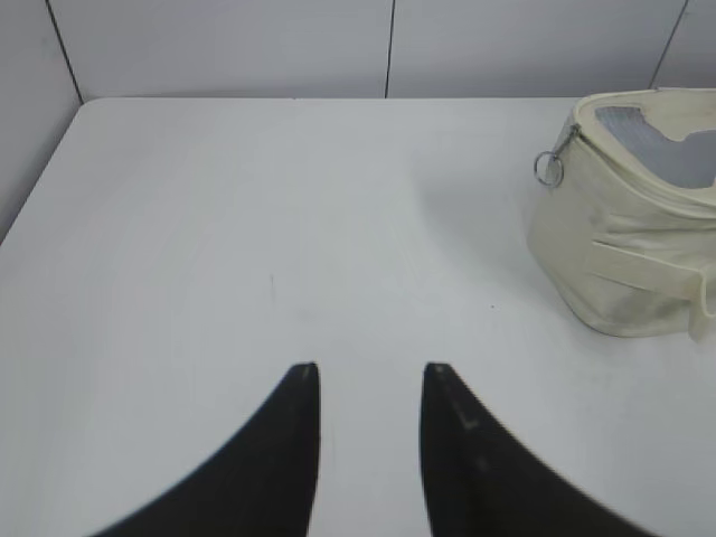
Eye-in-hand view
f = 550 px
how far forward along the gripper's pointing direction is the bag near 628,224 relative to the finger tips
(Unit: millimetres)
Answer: The bag near 628,224: 263 millimetres.
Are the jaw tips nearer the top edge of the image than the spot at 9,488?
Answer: Yes.
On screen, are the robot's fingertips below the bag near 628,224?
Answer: Yes.
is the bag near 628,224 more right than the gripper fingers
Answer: yes
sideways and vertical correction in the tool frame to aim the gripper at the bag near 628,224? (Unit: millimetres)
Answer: Move 181 millimetres to the right and 44 millimetres down.
